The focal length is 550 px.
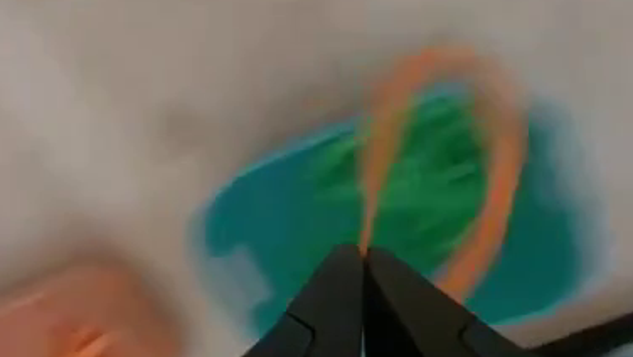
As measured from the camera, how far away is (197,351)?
1.130 feet

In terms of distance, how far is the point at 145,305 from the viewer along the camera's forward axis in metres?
0.319

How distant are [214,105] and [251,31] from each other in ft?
0.136

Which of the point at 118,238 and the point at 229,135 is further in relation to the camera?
the point at 118,238

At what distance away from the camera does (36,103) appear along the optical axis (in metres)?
0.273

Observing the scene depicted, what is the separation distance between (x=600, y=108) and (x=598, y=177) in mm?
37

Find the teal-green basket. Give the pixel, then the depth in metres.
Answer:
(278,231), 0.274 metres

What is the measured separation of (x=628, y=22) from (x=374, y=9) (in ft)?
0.360

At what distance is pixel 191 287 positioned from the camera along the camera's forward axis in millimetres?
321

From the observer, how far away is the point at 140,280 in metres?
0.318

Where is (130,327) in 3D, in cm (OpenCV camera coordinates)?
(-11.1, 8.9, 32.5)

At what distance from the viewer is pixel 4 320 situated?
33.8 centimetres

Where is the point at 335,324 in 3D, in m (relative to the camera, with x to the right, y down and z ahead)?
(0.003, 0.019, 0.072)

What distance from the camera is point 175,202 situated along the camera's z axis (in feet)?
0.965

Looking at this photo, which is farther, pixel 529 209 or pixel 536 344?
pixel 536 344

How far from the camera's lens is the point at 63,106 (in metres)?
0.273

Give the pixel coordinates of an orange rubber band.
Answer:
(450, 143)

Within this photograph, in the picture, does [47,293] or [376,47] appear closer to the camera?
[376,47]

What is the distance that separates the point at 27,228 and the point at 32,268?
29mm
